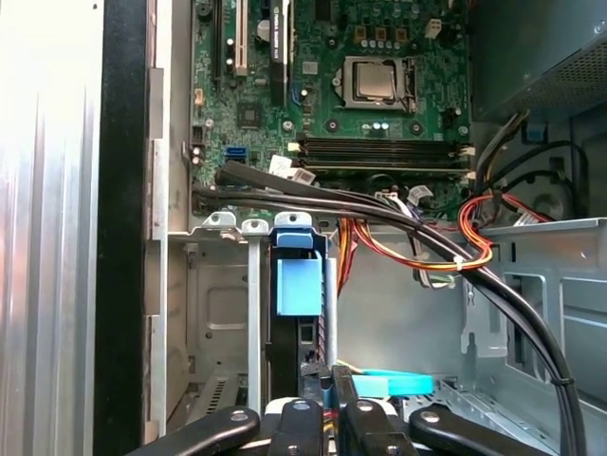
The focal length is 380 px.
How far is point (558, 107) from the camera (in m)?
0.32
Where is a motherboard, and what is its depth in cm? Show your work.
Location: (346, 87)
Endpoints: (193, 103), (469, 103)
Span in the image = 469 − 193 = 276 px
Physical span ≈ 24.4 cm
Distance from the camera = focal length × physical span ÷ span in the image = 380 × 24.4 ÷ 276 = 33.6 cm
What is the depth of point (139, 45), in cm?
15.7
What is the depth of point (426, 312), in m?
0.34
